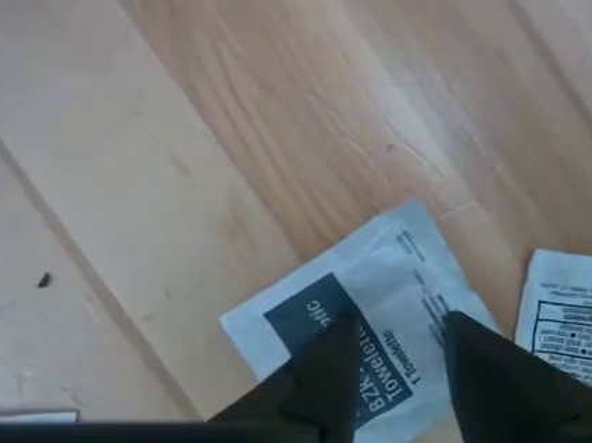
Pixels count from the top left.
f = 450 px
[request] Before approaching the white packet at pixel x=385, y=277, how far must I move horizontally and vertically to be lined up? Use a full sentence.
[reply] The gripper is lined up with the white packet at pixel x=385, y=277 once it moves 0.006 meters left and 0.014 meters up.
